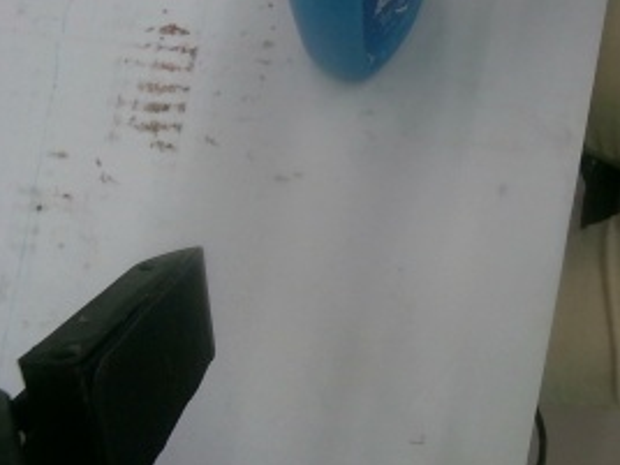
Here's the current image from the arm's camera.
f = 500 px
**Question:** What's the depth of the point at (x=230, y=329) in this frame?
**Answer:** It's 282 millimetres away.

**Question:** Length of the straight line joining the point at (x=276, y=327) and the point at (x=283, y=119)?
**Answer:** About 115 millimetres apart.

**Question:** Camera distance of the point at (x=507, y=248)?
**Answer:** I'd say 264 millimetres.

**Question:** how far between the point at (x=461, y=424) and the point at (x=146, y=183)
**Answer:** Close to 218 millimetres.

